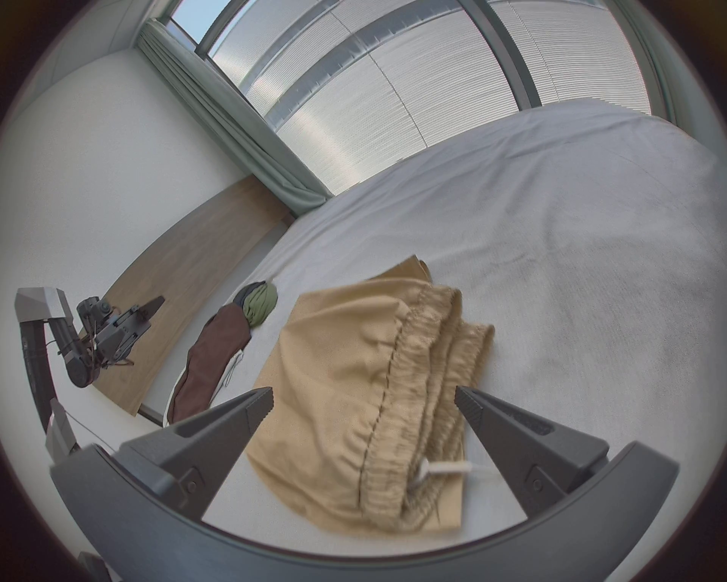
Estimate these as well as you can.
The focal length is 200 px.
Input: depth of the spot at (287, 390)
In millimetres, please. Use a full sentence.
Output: The image puts the spot at (287, 390) at a depth of 170 millimeters.
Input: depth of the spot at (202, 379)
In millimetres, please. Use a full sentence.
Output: The image puts the spot at (202, 379) at a depth of 350 millimeters.
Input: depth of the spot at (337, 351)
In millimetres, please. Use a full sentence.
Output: The image puts the spot at (337, 351) at a depth of 179 millimeters.
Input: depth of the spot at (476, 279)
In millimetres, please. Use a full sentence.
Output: The image puts the spot at (476, 279) at a depth of 174 millimeters.
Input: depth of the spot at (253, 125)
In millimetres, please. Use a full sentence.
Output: The image puts the spot at (253, 125) at a depth of 859 millimeters.
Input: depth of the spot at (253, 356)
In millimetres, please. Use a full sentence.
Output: The image puts the spot at (253, 356) at a depth of 347 millimeters.
